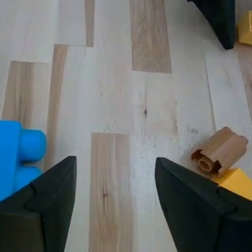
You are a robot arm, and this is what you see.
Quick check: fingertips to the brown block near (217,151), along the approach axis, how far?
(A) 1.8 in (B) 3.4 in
(B) 3.4 in
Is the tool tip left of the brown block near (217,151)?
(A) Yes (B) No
(A) Yes
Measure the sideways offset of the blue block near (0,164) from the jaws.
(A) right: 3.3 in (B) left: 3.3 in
(B) left: 3.3 in
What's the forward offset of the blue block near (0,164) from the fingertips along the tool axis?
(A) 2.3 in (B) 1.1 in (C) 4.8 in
(A) 2.3 in
